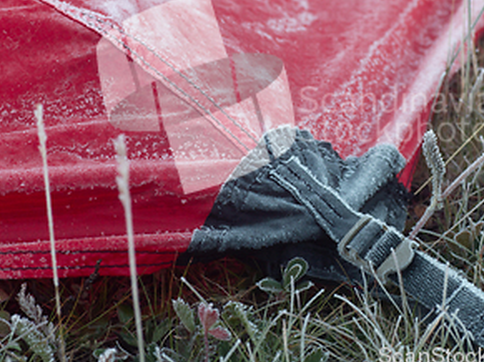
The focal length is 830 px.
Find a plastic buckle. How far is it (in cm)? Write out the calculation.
Position in the image: (388, 263)
Endpoints: (341, 239), (408, 263)
Apparent size = sqrt((408 - 341)^2 + (263 - 239)^2) = 71 px
Physical size ≈ 3.7 cm
Distance from the camera = focal length * physical size / apparent size = 830 * 3.7 / 71 = 43.3 cm
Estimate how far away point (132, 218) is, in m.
0.449
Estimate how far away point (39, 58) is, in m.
0.461
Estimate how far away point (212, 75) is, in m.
0.474
